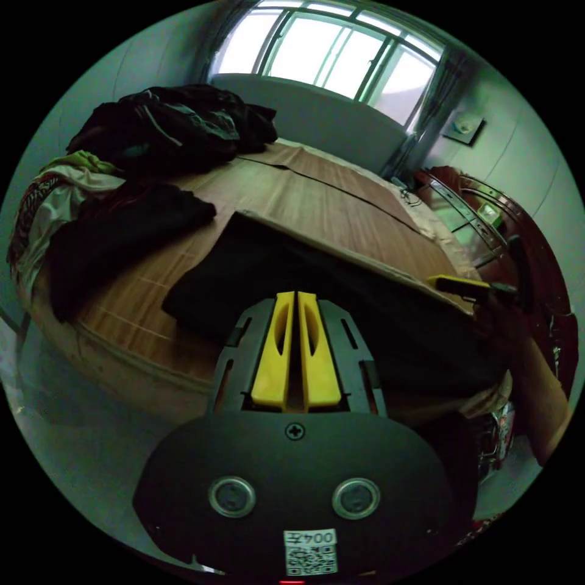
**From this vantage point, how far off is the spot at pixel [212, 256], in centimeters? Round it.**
30cm

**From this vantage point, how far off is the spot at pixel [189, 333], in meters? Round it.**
0.23m

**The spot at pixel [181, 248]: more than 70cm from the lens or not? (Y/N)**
N

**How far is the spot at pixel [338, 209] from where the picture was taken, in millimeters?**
628mm

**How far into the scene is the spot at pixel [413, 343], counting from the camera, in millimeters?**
331mm

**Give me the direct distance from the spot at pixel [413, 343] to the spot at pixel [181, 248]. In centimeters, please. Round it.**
55cm

